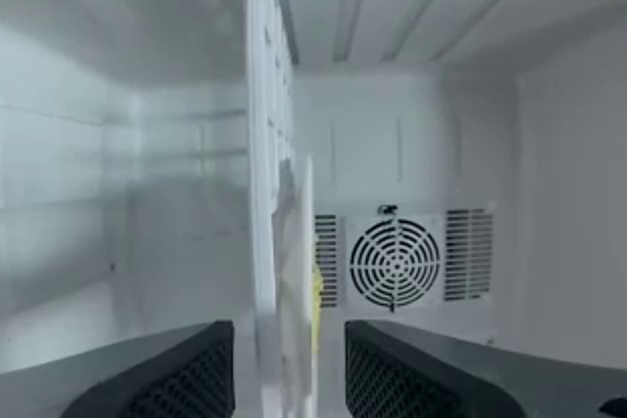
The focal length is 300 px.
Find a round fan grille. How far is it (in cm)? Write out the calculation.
Pixel: (396, 254)
Edge pixels: (363, 294), (427, 230)
Size in the image = √((427 − 363)² + (294 − 230)²) = 91 px
Physical size ≈ 8.0 cm
Distance from the camera = focal length × physical size / size in the image = 300 × 8.0 / 91 = 26.4 cm
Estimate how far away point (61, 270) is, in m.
0.188
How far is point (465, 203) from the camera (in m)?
0.251
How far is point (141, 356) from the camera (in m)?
0.067
